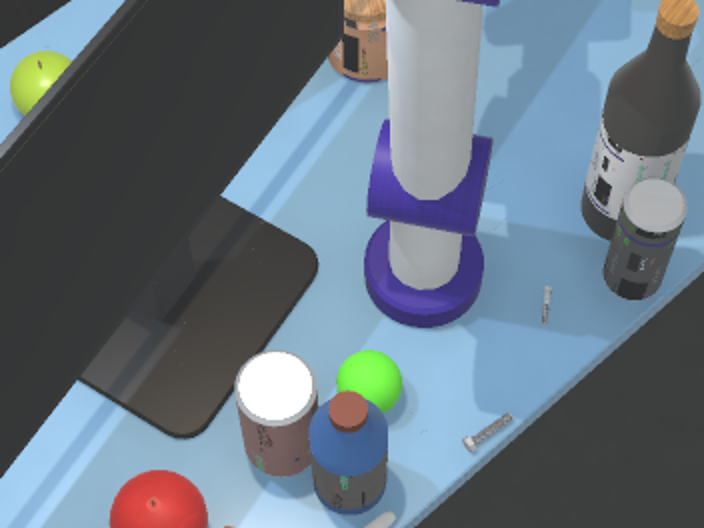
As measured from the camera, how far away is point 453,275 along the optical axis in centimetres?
137.9

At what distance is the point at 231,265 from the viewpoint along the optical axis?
55.79 inches

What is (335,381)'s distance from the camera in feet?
4.506

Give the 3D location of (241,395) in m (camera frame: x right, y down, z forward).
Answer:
(-0.088, 0.104, 1.235)

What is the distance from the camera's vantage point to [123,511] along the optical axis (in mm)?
1248

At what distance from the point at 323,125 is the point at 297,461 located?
1.172ft

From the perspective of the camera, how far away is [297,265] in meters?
1.417

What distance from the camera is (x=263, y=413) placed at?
4.029 ft

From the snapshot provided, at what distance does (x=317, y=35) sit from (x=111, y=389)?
0.357 meters

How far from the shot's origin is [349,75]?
1511 millimetres

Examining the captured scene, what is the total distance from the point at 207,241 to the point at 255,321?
0.308 feet

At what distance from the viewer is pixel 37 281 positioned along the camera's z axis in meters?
1.102

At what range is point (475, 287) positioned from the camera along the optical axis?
1.380 meters

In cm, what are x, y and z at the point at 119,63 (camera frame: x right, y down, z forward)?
(-15.8, -13.6, 104.9)

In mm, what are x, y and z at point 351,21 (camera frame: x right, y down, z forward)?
(-1, -225, 1440)
